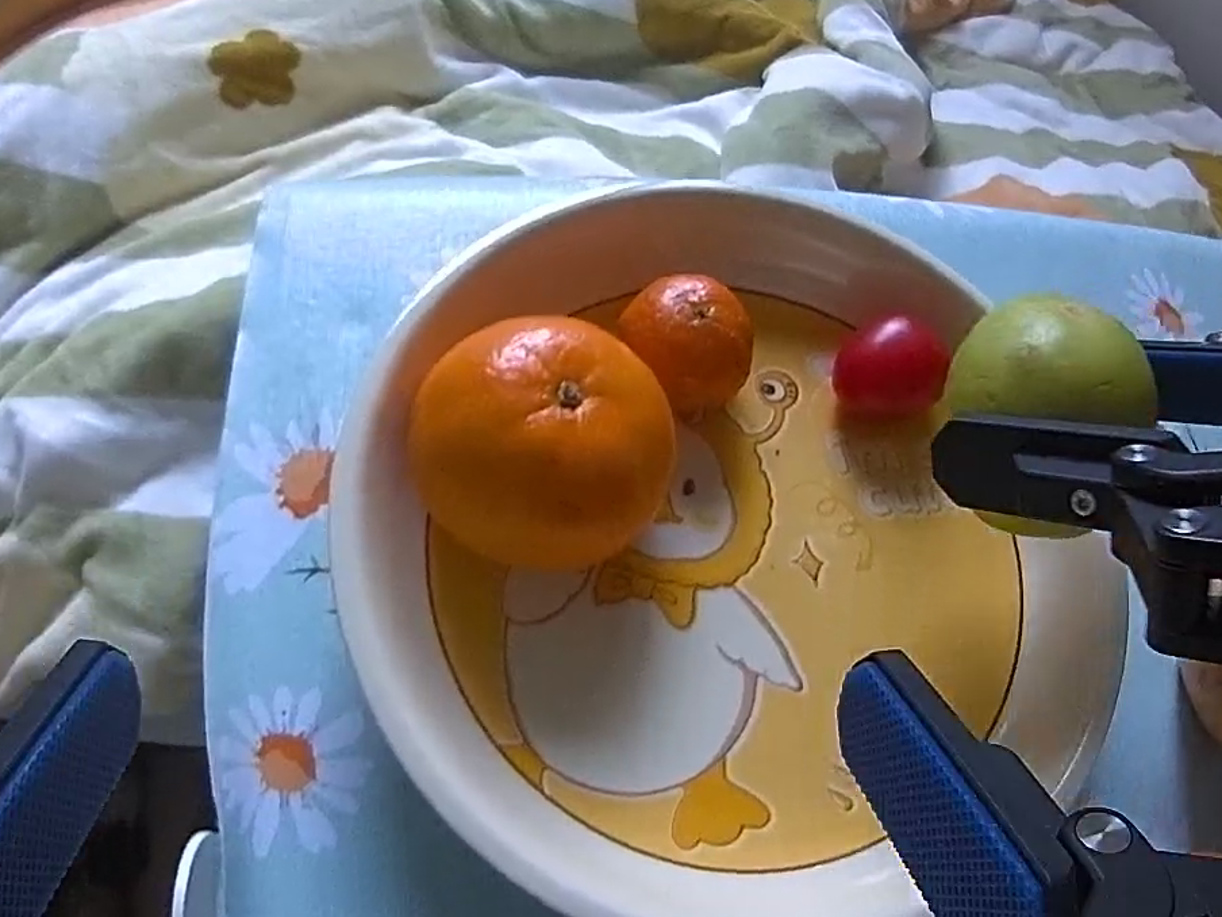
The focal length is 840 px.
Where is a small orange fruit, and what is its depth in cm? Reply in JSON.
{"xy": [540, 424], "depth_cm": 16.7}
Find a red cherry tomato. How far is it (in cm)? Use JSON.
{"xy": [892, 363], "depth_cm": 20.7}
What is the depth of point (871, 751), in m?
0.097
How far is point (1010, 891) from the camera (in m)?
0.060
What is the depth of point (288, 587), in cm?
19.9
